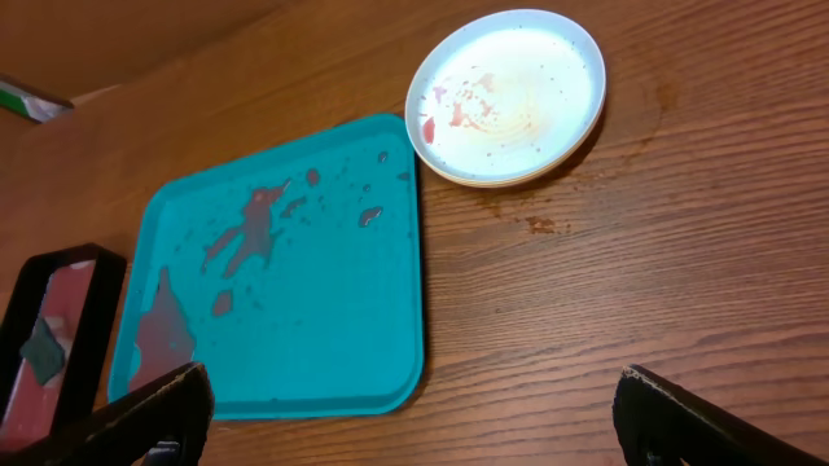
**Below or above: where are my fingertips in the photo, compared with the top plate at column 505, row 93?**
below

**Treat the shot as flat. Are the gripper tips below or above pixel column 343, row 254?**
below

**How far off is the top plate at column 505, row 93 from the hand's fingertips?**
14 in

